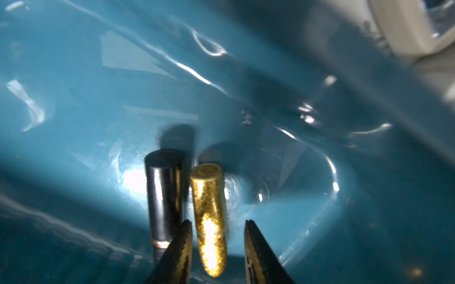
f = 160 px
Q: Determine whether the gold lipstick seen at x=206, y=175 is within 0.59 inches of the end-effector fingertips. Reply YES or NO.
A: NO.
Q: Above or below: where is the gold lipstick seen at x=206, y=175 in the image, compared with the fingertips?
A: Above.
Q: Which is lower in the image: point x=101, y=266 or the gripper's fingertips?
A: Point x=101, y=266.
